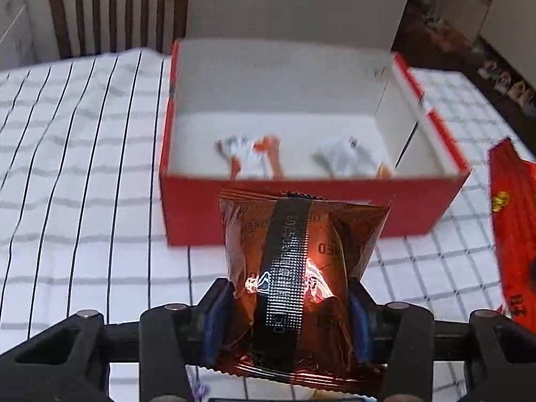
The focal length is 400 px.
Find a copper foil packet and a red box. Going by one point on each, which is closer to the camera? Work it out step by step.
Copper foil packet: at (295, 251), depth ≈ 13.1 cm
Red box: at (292, 91), depth ≈ 50.0 cm
Compare the depths: 13.1 < 50.0
Closer: copper foil packet
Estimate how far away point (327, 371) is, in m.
0.120
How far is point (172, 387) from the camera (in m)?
0.065
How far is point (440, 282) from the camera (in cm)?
39.3
